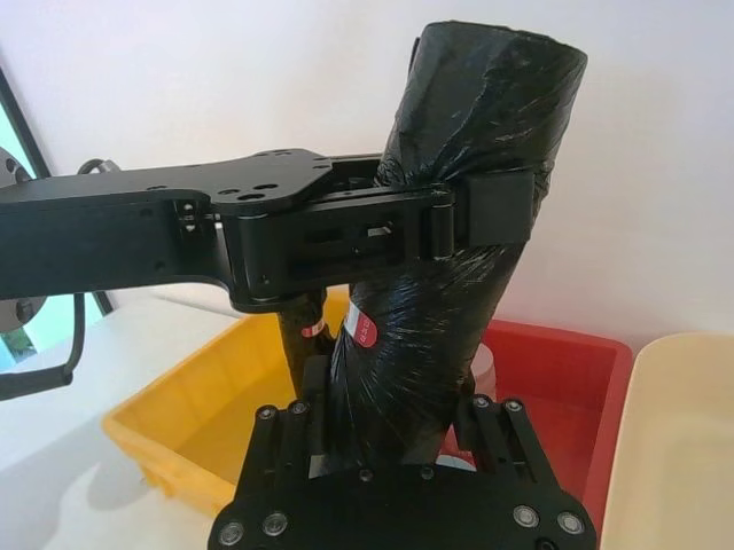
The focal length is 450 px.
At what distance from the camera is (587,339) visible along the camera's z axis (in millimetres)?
353

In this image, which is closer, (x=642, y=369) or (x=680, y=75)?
(x=680, y=75)

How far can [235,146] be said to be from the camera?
0.496 meters

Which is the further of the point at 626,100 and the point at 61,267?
the point at 626,100

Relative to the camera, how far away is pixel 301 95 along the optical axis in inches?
16.62

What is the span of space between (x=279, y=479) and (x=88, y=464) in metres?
0.404

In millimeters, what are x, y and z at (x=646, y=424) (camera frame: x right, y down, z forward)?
(207, 112, 333)

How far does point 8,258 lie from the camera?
10.7 centimetres

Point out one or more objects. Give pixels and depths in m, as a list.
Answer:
- roll [458,308]: 0.138 m

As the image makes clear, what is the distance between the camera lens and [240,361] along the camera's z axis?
46.9cm

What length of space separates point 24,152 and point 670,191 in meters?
0.906

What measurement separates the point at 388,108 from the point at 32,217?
1.051 feet

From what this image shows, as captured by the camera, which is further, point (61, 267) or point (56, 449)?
point (56, 449)

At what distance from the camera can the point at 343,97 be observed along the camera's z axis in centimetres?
40.0

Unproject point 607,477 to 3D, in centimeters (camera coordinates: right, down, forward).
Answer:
(12.8, 10.9, 23.9)

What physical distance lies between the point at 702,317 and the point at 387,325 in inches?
11.88

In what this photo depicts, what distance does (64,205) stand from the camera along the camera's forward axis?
0.346 ft

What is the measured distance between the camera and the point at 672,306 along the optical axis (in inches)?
13.14
